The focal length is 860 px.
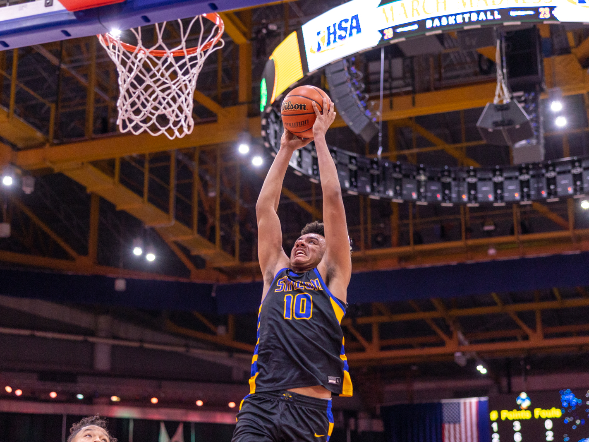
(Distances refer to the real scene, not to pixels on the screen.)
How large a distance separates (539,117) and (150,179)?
1220 cm

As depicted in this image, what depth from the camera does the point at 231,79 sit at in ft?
64.6

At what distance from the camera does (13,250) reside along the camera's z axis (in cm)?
2435

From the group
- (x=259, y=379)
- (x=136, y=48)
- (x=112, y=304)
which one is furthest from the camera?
(x=112, y=304)

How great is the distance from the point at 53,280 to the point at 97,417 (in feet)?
47.7

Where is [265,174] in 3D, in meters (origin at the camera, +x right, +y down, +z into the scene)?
(-0.70, -1.11, 20.56)

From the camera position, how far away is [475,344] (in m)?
24.6

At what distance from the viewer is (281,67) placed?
1071cm

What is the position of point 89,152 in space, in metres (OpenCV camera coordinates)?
(-3.56, -1.18, 15.01)

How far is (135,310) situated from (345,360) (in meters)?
22.7

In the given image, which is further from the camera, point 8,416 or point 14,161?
point 8,416

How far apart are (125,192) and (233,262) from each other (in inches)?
162

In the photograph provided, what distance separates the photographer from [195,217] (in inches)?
731

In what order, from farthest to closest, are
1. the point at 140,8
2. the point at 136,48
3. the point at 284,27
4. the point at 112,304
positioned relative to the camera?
the point at 112,304 > the point at 284,27 > the point at 136,48 > the point at 140,8

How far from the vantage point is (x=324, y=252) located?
4.51 metres

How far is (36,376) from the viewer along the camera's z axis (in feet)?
76.5

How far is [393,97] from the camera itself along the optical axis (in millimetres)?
14876

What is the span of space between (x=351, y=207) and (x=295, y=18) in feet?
24.2

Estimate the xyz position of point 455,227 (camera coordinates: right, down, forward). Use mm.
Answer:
(4288, 182, 22949)

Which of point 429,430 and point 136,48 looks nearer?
point 136,48

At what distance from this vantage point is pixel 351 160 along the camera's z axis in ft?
49.6

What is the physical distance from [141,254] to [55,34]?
47.5ft

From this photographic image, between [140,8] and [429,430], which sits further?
[429,430]
